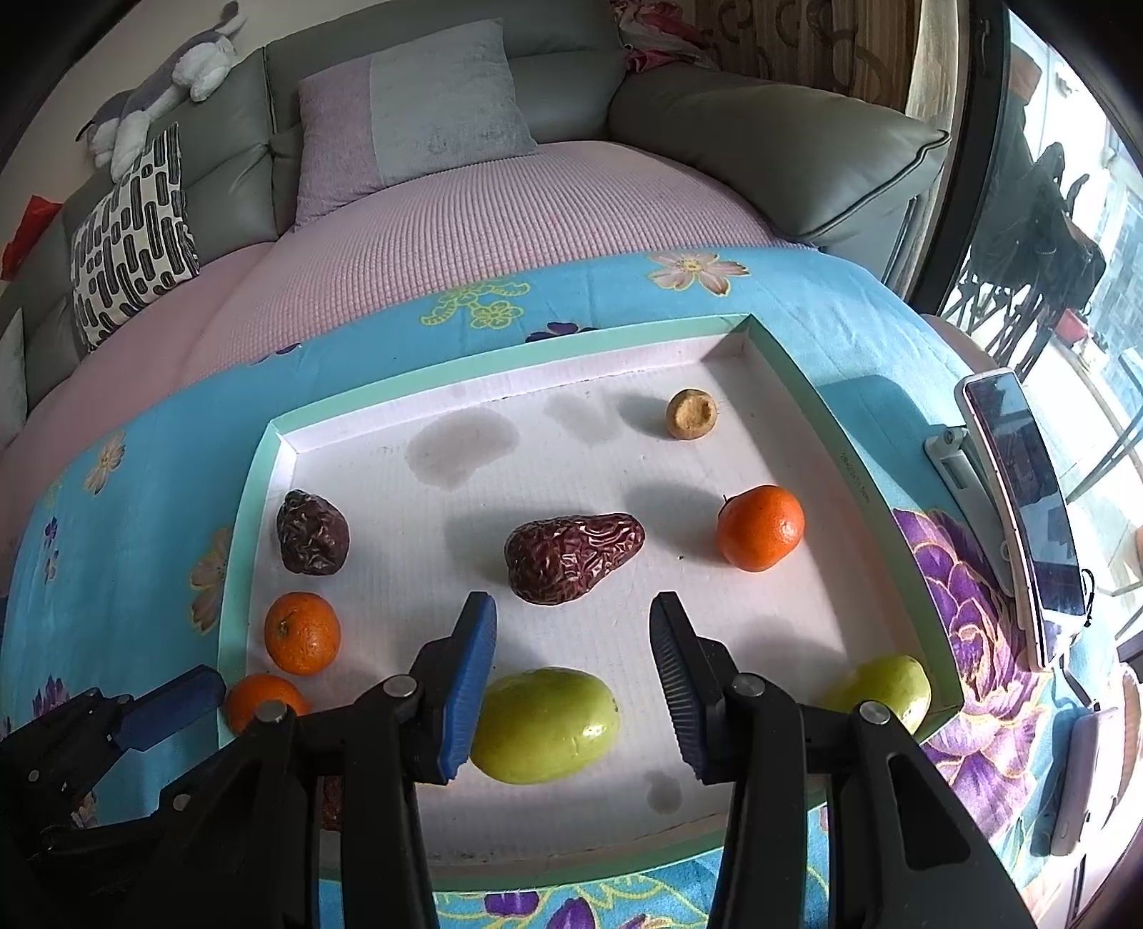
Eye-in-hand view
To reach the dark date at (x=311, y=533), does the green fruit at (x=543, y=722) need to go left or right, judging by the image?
left
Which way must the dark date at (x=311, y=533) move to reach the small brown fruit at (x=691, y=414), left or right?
right
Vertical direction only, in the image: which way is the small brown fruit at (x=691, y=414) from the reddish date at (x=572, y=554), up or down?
up
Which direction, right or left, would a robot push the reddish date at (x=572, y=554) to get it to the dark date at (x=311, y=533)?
left
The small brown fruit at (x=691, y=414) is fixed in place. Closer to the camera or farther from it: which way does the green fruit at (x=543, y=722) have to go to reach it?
farther
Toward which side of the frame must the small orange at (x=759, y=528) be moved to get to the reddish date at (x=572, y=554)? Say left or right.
left
